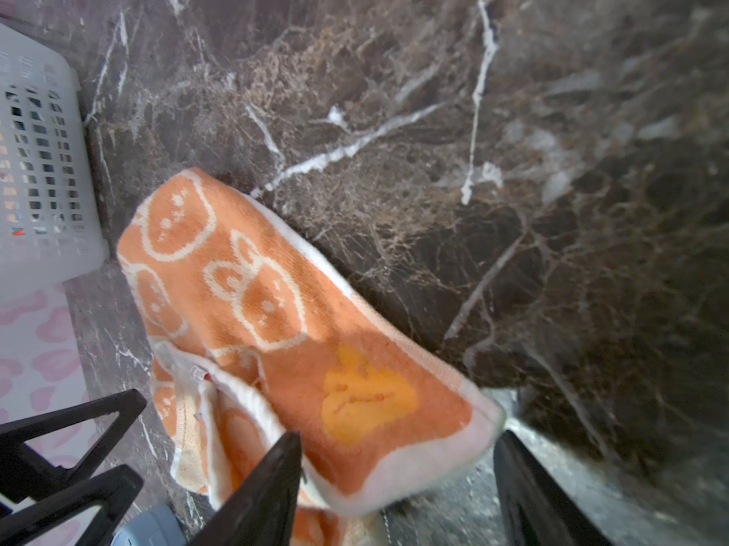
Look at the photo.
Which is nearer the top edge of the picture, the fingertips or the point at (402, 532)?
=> The fingertips are closer to the top edge than the point at (402, 532).
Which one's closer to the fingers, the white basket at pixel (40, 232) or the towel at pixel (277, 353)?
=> Pretty sure it's the towel.
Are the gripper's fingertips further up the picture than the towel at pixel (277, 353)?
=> No.
